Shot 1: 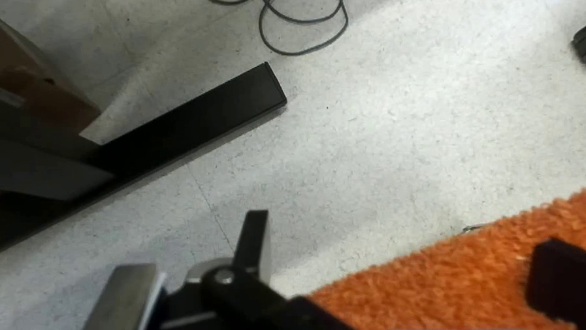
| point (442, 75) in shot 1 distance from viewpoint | 73.6 centimetres |
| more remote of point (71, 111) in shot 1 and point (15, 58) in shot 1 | point (71, 111) in shot 1 |
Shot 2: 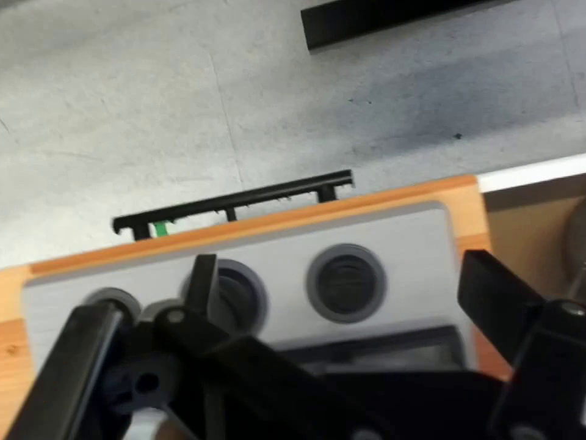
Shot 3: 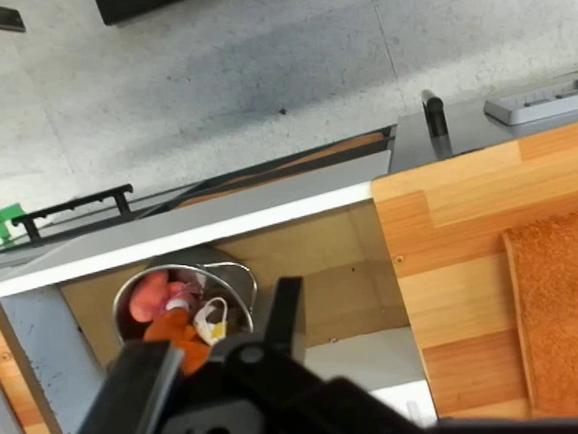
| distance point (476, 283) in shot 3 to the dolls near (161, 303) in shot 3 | 27.8 centimetres |
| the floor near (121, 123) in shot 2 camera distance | 90.6 centimetres |
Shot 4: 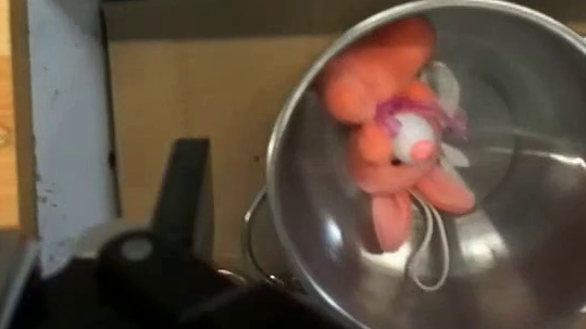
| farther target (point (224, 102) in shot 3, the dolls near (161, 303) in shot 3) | point (224, 102) in shot 3 |
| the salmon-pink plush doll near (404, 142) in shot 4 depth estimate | 27.9 centimetres |
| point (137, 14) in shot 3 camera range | 96.8 centimetres |
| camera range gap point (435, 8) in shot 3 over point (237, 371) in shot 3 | 77.3 centimetres |
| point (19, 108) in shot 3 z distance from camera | 107.8 centimetres |
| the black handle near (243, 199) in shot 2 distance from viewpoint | 34.7 centimetres |
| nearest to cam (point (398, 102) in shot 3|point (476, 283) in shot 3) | point (476, 283) in shot 3 |
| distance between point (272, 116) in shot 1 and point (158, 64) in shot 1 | 20.2 centimetres |
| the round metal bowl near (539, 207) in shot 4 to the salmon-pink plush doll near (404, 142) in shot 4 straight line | 6.0 centimetres |
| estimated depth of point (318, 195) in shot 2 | 35.1 centimetres |
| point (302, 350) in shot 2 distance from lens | 28.1 centimetres |
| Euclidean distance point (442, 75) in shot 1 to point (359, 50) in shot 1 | 13.4 centimetres |
